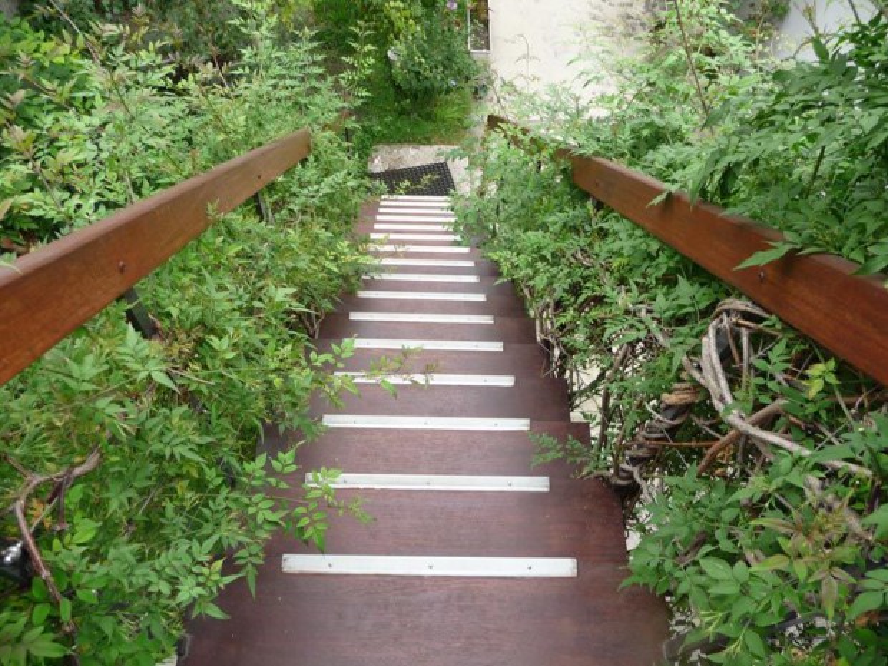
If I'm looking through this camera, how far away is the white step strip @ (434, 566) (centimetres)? 166.1 centimetres
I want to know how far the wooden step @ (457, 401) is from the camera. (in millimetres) 2238 millimetres
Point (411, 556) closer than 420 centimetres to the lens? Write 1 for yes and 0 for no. 1
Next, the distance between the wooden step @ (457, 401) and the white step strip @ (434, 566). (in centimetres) 64.4 centimetres
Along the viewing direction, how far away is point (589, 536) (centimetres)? 173.3 centimetres
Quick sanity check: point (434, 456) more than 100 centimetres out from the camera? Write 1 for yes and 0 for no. 1
